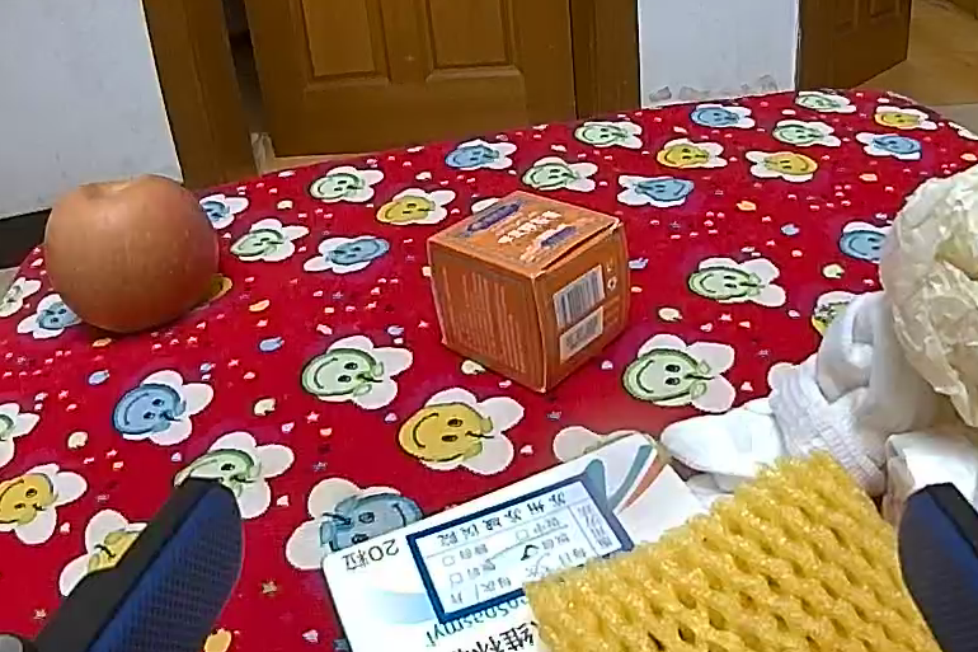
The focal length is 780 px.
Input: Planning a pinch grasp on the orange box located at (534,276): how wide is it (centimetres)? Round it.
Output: 7 centimetres
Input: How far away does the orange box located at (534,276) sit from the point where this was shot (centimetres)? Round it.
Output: 23 centimetres
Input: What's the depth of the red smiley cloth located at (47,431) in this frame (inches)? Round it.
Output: 9 inches
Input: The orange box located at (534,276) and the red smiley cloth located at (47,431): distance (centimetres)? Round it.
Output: 19 centimetres
